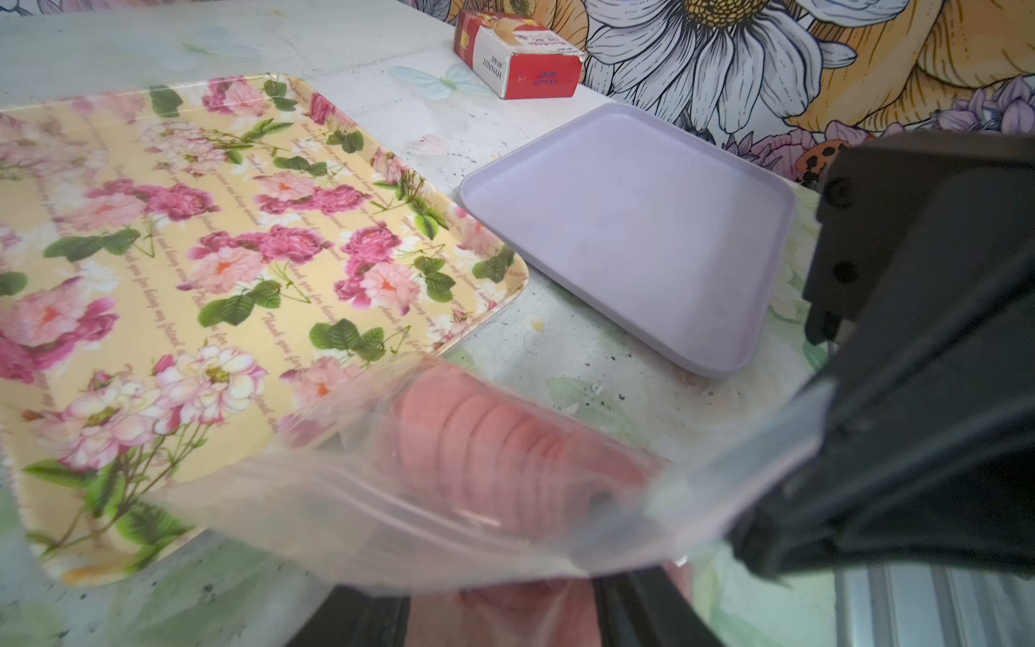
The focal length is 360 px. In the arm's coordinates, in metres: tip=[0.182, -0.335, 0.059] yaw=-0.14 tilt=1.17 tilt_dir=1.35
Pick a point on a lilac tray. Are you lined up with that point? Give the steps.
Lilac tray: pixel (648, 221)
Where the gripper would land if lowered straight down: (481, 553)
Offset right in the image ≈ 0.133 m
Offset up in the image ≈ 0.228 m
Image right, in the arm's axes = (cos(yaw), sin(yaw)) = (cos(-0.14), sin(-0.14)) = (0.990, -0.140)
Image up, in the arm's axes = (-sin(yaw), cos(yaw)) = (0.140, 0.990)
Move = offset right × image right + offset up × image up = 0.133 × (0.990, -0.140) + 0.228 × (0.140, 0.990) = (0.164, 0.207) m
New position = tip + move = (0.182, -0.335) + (0.164, 0.207) = (0.346, -0.128) m
Distance to move = √(0.164² + 0.207²) = 0.264 m
Lined up (within 0.02 m)? 0.264 ≥ 0.02, so no
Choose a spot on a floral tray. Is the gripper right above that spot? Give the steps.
Floral tray: pixel (232, 252)
Where the gripper would land if lowered straight down: (481, 553)
Offset right in the image ≈ -0.143 m
Offset up in the image ≈ 0.130 m
Image right, in the arm's axes = (cos(yaw), sin(yaw)) = (cos(-0.14), sin(-0.14)) = (0.990, -0.140)
Image up, in the arm's axes = (-sin(yaw), cos(yaw)) = (0.140, 0.990)
Move = offset right × image right + offset up × image up = -0.143 × (0.990, -0.140) + 0.130 × (0.140, 0.990) = (-0.123, 0.149) m
New position = tip + move = (0.182, -0.335) + (-0.123, 0.149) = (0.059, -0.186) m
Distance to move = √((-0.123)² + 0.149²) = 0.193 m
Lined up (within 0.02 m)? 0.193 ≥ 0.02, so no
